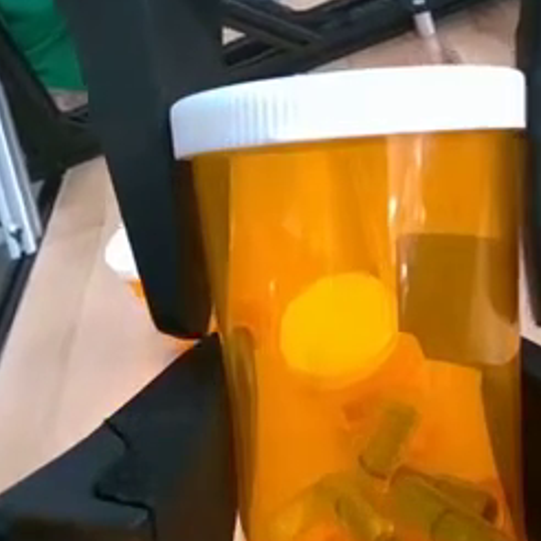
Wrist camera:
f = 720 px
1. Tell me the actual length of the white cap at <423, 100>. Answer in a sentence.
It comes to about 0.041 m.
